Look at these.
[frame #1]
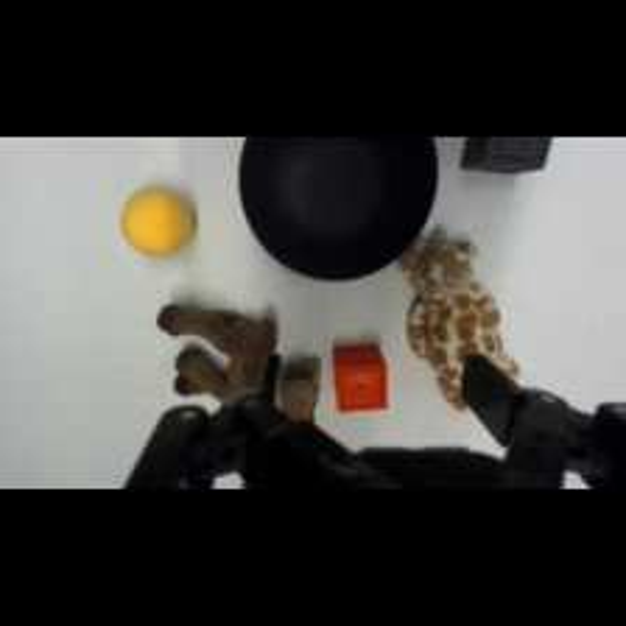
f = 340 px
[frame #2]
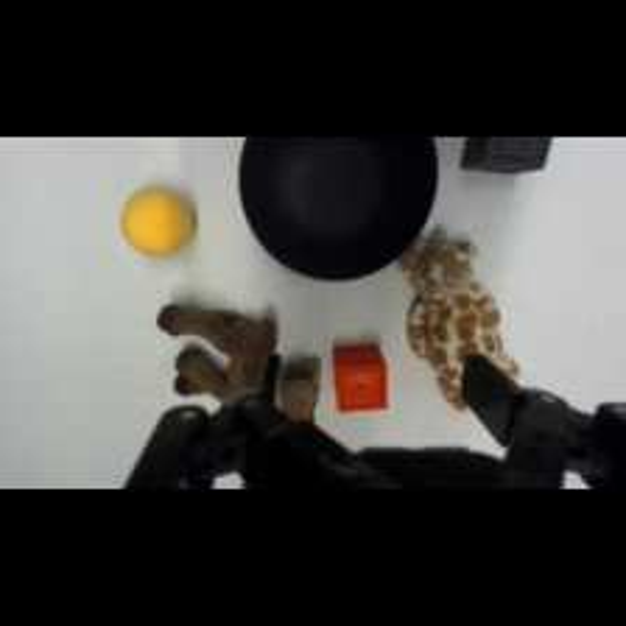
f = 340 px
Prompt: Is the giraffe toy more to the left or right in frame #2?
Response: Right

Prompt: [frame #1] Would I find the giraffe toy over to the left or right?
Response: Right

